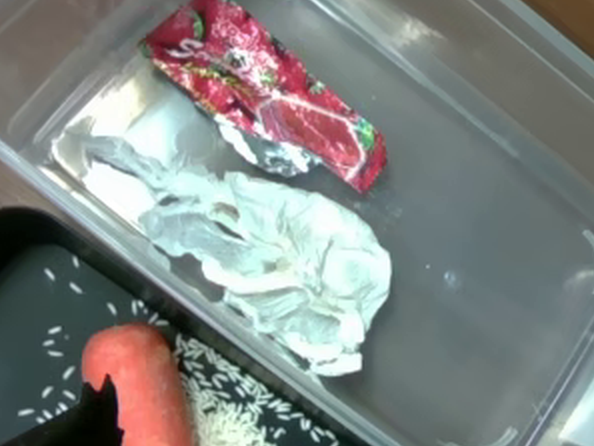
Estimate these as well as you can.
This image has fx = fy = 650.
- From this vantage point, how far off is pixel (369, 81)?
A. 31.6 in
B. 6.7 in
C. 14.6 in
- C
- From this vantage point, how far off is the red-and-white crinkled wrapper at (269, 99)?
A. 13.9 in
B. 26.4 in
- A
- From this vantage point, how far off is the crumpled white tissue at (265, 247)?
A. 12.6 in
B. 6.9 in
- A
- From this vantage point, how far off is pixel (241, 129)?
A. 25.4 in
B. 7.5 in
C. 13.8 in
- C
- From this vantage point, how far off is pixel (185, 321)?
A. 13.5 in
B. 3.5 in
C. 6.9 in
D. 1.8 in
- A
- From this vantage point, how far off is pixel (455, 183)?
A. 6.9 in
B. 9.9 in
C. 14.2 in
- C
